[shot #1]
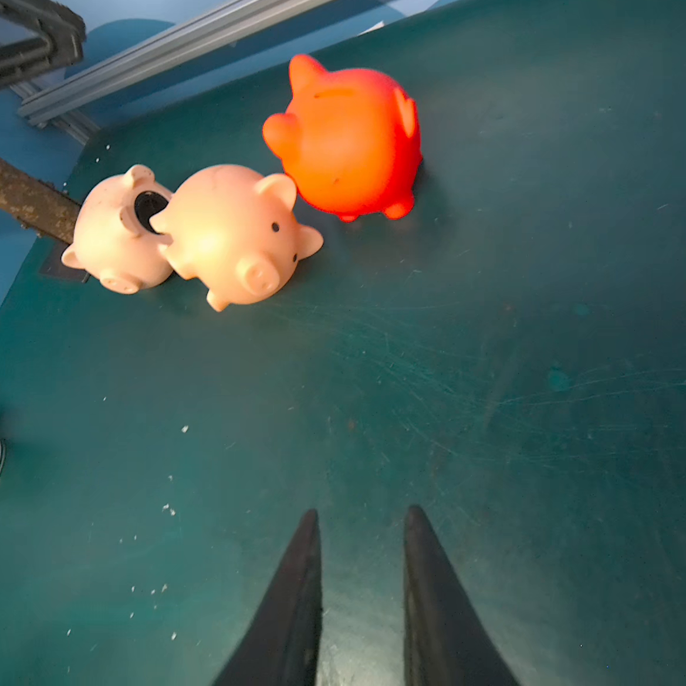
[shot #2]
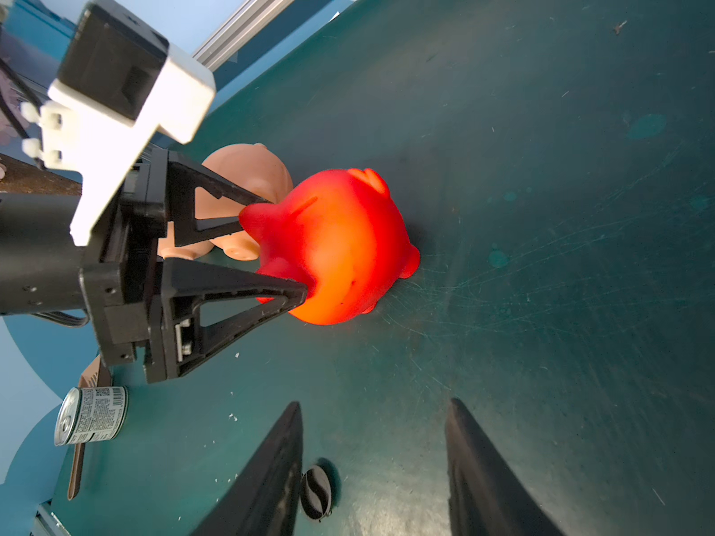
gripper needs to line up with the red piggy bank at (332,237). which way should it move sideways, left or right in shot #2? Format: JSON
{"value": "left"}

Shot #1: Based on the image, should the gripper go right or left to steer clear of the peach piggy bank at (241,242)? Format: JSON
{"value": "right"}

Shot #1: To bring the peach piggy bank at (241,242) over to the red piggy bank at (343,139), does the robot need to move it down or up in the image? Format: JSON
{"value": "up"}

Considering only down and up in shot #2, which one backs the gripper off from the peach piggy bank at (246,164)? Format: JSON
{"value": "down"}

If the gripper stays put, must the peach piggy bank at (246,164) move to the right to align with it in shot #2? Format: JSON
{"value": true}

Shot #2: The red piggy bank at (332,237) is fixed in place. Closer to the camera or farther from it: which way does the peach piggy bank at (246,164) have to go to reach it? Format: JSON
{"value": "closer"}

